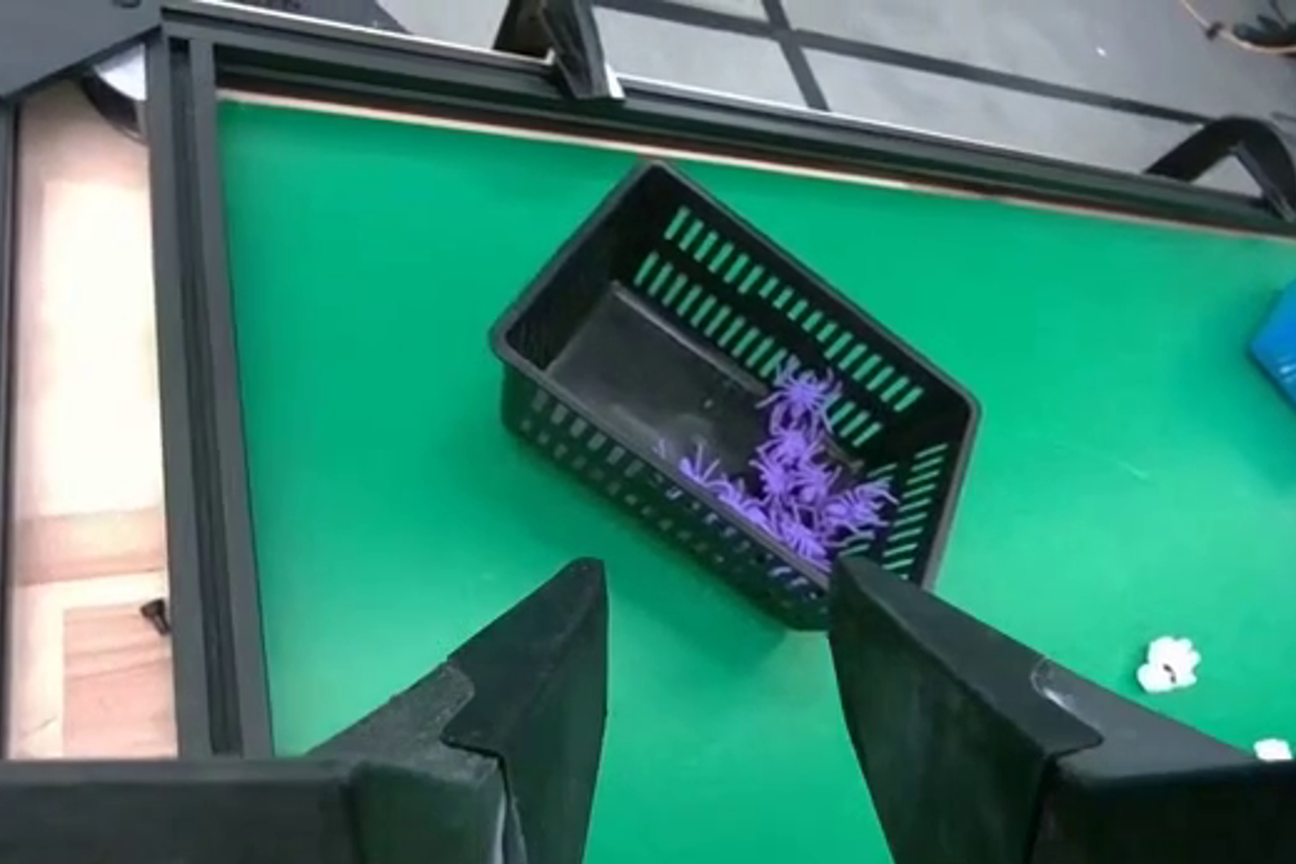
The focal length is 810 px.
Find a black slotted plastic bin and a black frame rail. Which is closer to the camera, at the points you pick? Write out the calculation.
Black slotted plastic bin: pixel (662, 320), depth ≈ 31.6 cm
Black frame rail: pixel (1, 46), depth ≈ 22.4 cm
Compare the depths: 22.4 < 31.6
Closer: black frame rail
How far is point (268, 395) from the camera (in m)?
0.24
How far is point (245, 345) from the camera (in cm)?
24.0
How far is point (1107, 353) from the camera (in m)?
0.46
